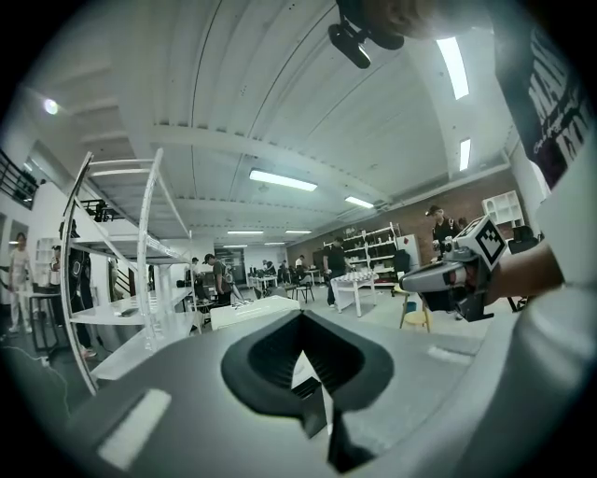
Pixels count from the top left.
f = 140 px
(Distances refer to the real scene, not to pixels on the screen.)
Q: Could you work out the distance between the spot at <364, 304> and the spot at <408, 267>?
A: ~5.1 feet
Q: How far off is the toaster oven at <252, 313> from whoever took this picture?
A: ~1.9 feet
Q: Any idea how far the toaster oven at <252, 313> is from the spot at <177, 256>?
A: ~4.0 feet
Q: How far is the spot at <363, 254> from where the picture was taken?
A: ~15.2 feet
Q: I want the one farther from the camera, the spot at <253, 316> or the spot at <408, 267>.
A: the spot at <408, 267>
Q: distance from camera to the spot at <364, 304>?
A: ~9.8 feet
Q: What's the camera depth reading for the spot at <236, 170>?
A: ~7.2 feet
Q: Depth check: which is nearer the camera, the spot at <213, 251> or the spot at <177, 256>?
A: the spot at <177, 256>
